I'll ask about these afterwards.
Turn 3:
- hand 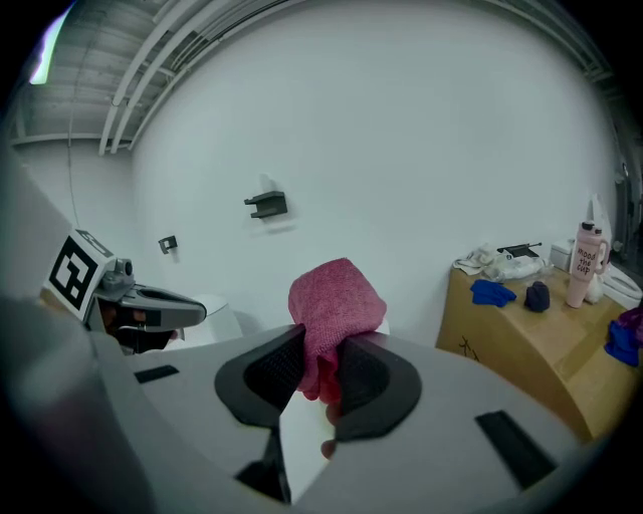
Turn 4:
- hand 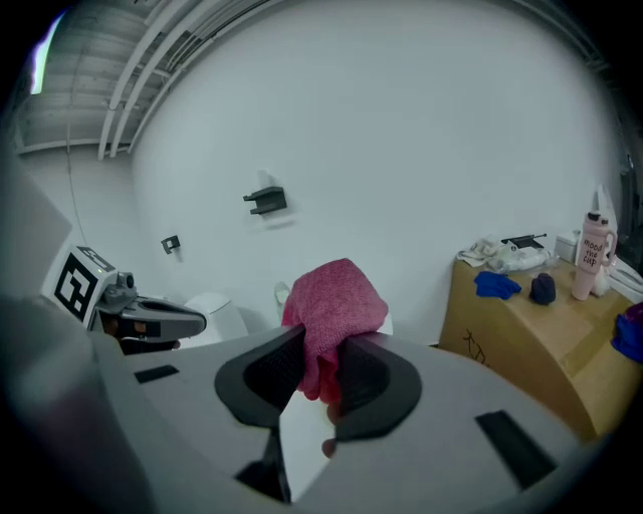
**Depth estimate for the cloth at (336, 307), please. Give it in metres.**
0.094 metres.

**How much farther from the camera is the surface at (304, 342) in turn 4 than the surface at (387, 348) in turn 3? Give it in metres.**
0.027 metres.

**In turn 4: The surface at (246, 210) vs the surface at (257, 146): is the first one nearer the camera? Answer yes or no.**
No.

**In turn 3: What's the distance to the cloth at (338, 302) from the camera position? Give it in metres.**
0.097 metres.

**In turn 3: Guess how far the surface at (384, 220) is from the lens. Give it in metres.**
0.579 metres.

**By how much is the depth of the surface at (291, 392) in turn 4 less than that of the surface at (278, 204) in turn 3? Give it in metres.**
0.546 metres.

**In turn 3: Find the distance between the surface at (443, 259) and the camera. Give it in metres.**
0.560 metres.

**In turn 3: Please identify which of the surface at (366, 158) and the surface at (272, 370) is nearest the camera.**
The surface at (272, 370).

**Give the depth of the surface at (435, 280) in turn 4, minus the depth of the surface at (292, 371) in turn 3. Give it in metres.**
0.512 metres.

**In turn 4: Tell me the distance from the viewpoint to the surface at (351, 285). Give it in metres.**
0.103 metres.

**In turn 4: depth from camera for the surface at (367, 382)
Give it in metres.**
0.062 metres.

